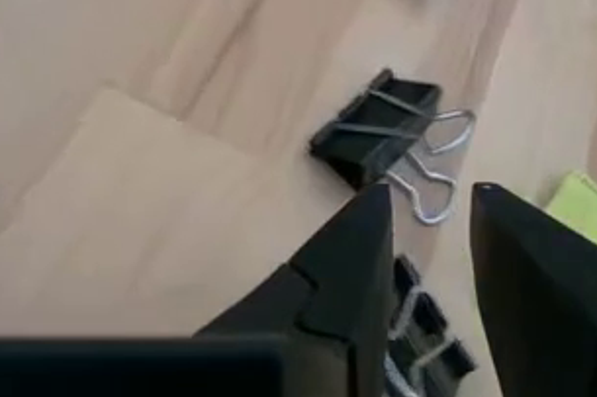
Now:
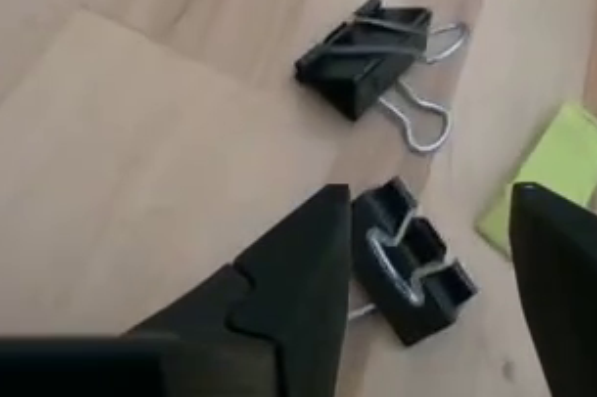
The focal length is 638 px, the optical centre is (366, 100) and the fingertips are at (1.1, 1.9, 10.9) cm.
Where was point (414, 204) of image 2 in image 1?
[418, 280]
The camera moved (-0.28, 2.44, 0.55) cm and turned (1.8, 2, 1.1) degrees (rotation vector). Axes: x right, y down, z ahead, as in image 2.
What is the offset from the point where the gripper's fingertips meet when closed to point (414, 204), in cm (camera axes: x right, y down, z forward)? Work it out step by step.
In image 1: (418, 280)
Lens distortion: small
Without the rotation = (418, 280) rotated by (-1.8, -2, -1.1) degrees = (400, 301)
Disparity in y = 301 − 204 = 97 px
Pixels from centre = 301 − 100 = 201 px
Depth = (focal length × move down − pixels from centre × move ahead) / disparity = (638 × 2.44 − 201 × 0.55) / 97 = (1556.72 − 110.55) / 97 = 1446.17 / 97 = 14.9 cm
Right of the camera = (x − centre x) × depth / focal length = (414 − 366) × 14.9 / 638 = 1.1 cm
Down from the camera = (y − centre y) × depth / focal length = (204 − 100) × 14.9 / 638 = 2.4 cm
From the fingertips = (right, down, depth) − fingertips = (1.1, 2.4, 14.9) − (1.1, 1.9, 10.9) = (0.0, 0.5, 4.0) cm
Between the fingers? no
